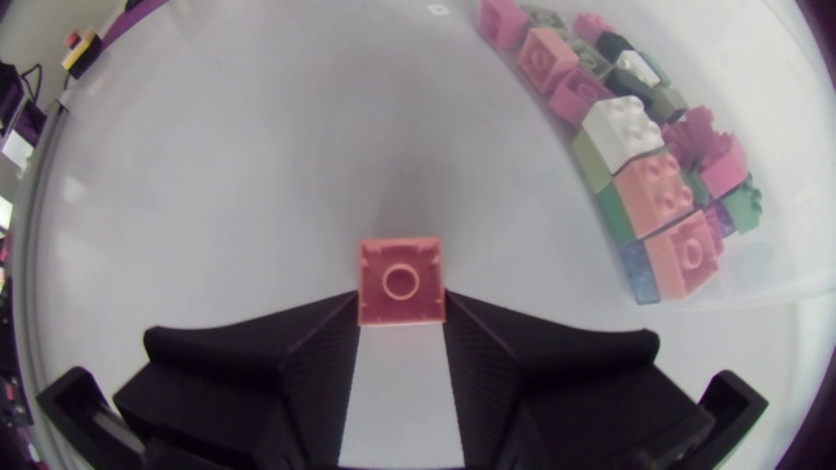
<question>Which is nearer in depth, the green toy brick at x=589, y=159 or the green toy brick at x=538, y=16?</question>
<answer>The green toy brick at x=589, y=159</answer>
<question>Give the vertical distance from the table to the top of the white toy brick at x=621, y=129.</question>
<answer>4.9cm</answer>
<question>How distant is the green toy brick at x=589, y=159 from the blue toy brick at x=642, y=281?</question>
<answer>6.9cm</answer>
